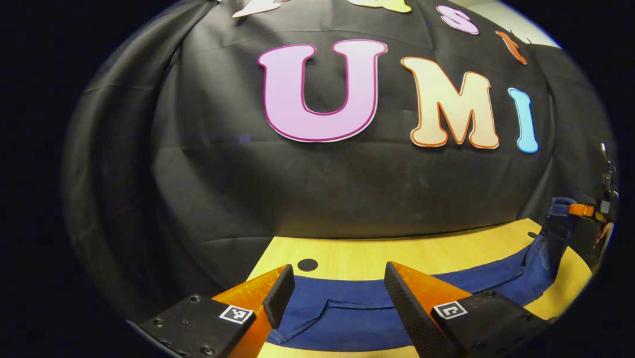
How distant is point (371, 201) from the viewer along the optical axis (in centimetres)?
48.8

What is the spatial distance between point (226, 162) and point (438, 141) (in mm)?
578

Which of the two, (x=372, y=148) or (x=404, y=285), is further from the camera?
(x=372, y=148)

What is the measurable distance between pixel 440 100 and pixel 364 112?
223 mm

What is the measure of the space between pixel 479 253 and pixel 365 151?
0.491m

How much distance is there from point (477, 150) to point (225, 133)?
0.714 m

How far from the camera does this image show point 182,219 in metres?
0.558

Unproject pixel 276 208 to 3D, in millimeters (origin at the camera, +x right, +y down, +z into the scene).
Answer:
(-121, 96, 533)

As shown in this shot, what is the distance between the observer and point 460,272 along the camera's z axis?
316 millimetres

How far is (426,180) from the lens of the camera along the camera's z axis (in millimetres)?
447

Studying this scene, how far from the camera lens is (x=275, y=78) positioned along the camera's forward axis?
40.3 centimetres

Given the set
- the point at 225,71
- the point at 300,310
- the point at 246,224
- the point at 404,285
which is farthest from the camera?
the point at 246,224

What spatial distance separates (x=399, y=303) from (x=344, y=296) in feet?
0.945

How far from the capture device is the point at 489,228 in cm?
46.3

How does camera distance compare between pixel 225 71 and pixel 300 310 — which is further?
pixel 225 71

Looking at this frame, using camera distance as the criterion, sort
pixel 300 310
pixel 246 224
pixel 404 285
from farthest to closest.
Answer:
pixel 246 224
pixel 300 310
pixel 404 285

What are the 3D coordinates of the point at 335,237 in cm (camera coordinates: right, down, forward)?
(5.2, 20.3, 55.0)

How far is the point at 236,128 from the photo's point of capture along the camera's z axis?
0.459 meters

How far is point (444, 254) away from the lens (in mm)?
408

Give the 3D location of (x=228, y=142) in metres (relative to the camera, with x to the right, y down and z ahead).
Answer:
(-0.247, -0.115, 0.472)

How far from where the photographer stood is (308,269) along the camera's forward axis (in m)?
0.426

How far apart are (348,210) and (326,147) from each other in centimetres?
20.4

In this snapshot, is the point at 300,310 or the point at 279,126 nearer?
the point at 300,310
